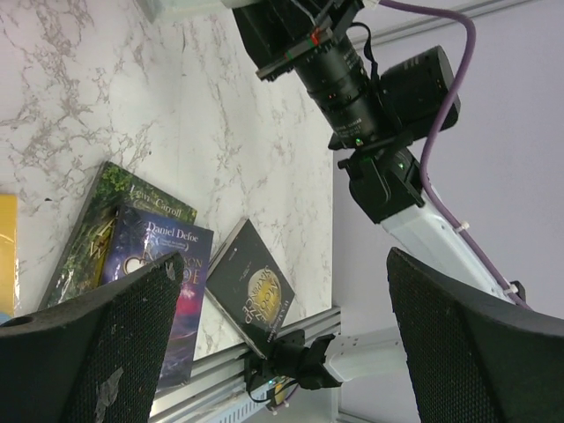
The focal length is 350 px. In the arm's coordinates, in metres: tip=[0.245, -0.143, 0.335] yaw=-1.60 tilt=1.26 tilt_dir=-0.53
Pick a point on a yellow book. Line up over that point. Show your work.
Yellow book: pixel (9, 202)
Spot straight below the gripper: (9, 254)
Offset right in the picture ≈ -0.003 m
Offset up in the picture ≈ 0.049 m
Picture right, in the arm's axes = (cos(yaw), sin(yaw)) = (cos(-1.60), sin(-1.60)) = (-0.029, -1.000)
Picture up, in the arm's axes = (-sin(yaw), cos(yaw)) = (1.000, -0.029)
Move = offset right * picture right + offset up * picture up = -0.003 * (-0.029, -1.000) + 0.049 * (1.000, -0.029) = (0.049, 0.002) m
Goal = tip + move = (0.245, -0.143) + (0.049, 0.002) = (0.294, -0.141) m
Distance to move = sqrt(0.049^2 + 0.002^2) = 0.049 m
Lined up already (within 0.02 m)? 0.049 >= 0.02, so no
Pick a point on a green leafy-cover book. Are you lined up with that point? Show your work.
Green leafy-cover book: pixel (116, 187)
Spot straight below the gripper: (9, 254)
Offset right in the picture ≈ 0.100 m
Offset up in the picture ≈ 0.078 m
Picture right, in the arm's axes = (cos(yaw), sin(yaw)) = (cos(-1.60), sin(-1.60)) = (-0.029, -1.000)
Picture up, in the arm's axes = (-sin(yaw), cos(yaw)) = (1.000, -0.029)
Move = offset right * picture right + offset up * picture up = 0.100 * (-0.029, -1.000) + 0.078 * (1.000, -0.029) = (0.075, -0.102) m
Goal = tip + move = (0.245, -0.143) + (0.075, -0.102) = (0.320, -0.245) m
Distance to move = sqrt(0.075^2 + (-0.102)^2) = 0.127 m
Lined up (within 0.02 m)? 0.127 >= 0.02, so no
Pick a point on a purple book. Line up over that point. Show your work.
Purple book: pixel (145, 235)
Spot straight below the gripper: (9, 254)
Offset right in the picture ≈ 0.129 m
Offset up in the picture ≈ 0.021 m
Picture right, in the arm's axes = (cos(yaw), sin(yaw)) = (cos(-1.60), sin(-1.60)) = (-0.029, -1.000)
Picture up, in the arm's axes = (-sin(yaw), cos(yaw)) = (1.000, -0.029)
Move = offset right * picture right + offset up * picture up = 0.129 * (-0.029, -1.000) + 0.021 * (1.000, -0.029) = (0.017, -0.130) m
Goal = tip + move = (0.245, -0.143) + (0.017, -0.130) = (0.262, -0.273) m
Distance to move = sqrt(0.017^2 + (-0.130)^2) = 0.131 m
Lined up already (within 0.02 m)? 0.131 >= 0.02, so no
